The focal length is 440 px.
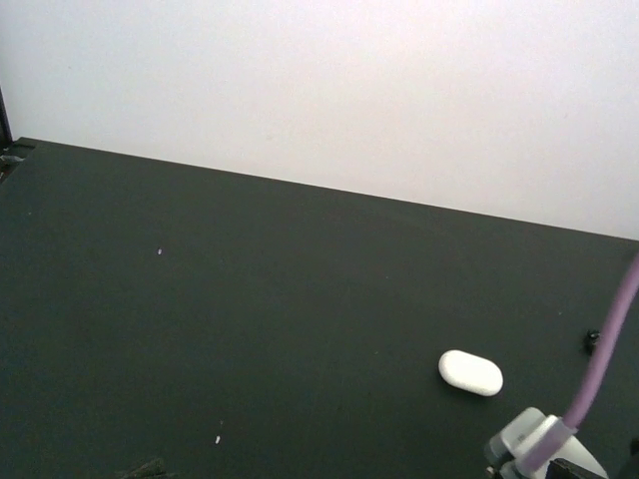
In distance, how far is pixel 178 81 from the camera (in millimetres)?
589

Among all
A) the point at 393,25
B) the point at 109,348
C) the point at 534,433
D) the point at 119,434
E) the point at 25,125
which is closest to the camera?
the point at 534,433

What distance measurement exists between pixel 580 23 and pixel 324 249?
0.463 m

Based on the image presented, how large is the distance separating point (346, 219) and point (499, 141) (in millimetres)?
278

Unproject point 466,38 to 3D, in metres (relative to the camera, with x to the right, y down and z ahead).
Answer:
(0.198, -0.270, 0.567)

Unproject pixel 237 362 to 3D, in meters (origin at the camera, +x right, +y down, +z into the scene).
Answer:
(-0.074, 0.113, 0.404)

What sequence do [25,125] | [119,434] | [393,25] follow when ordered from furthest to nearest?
[25,125], [393,25], [119,434]

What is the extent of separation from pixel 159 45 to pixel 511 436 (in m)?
0.571

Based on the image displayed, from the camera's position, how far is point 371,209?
2.162 feet

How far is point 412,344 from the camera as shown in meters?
0.464

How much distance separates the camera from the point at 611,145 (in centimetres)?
68.2

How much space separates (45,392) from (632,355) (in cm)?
64.2

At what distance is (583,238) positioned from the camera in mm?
746

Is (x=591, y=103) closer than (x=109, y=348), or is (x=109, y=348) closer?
(x=109, y=348)

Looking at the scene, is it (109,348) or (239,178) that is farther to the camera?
(239,178)

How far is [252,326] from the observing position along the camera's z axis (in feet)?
1.443

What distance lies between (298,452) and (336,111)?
451 mm

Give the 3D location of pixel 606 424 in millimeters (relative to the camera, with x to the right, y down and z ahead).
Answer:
(306, 198, 433)

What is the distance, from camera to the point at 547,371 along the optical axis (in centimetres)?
47.4

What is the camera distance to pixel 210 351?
1.334 ft

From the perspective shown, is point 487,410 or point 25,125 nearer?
point 487,410

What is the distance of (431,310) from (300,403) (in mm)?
207

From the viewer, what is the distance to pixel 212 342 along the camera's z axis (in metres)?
0.415
